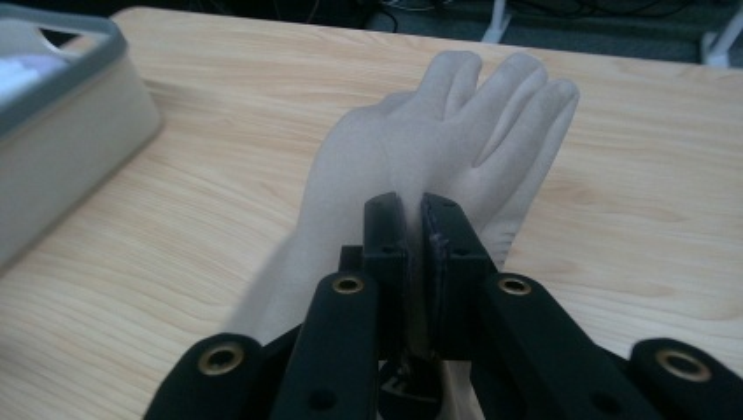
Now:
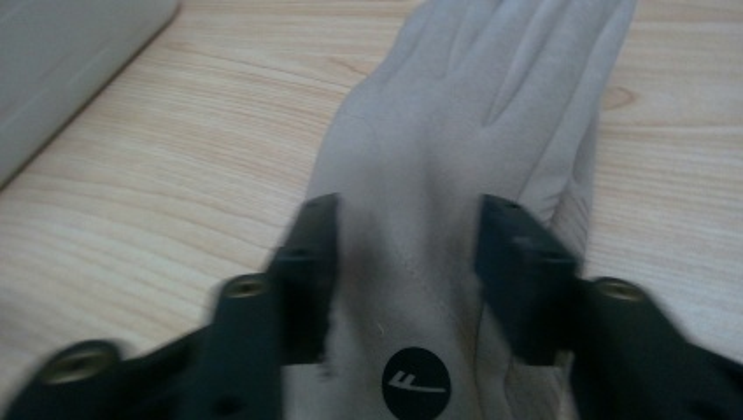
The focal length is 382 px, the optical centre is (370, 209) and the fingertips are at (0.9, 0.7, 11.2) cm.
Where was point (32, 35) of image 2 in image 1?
[56, 160]
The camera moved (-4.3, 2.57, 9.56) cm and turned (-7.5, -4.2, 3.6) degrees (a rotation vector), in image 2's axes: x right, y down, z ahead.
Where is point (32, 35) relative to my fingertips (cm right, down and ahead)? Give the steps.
In image 1: (56, 160)
Lens distortion: small
With the camera's turn undone = (56, 160) rotated by (7.5, 4.2, -3.6) degrees = (90, 131)
Parallax in y = 131 - 35 = 96 px
Pixels from centre = 131 - 209 = -78 px
Depth = (focal length × move down - pixels from centre × move ahead) / parallax = (382 × 2.57 - (-78) × 9.56) / 96 = (981.74 - (-745.68)) / 96 = 1727.42 / 96 = 18.0 cm
Right of the camera ≈ -16.1 cm
Down from the camera ≈ -8.3 cm
Offset = (right, down, depth) - fingertips = (-16.1, -8.3, 18.0) - (0.9, 0.7, 11.2) = (-17.0, -9.0, 6.8) cm
Between the fingers? no
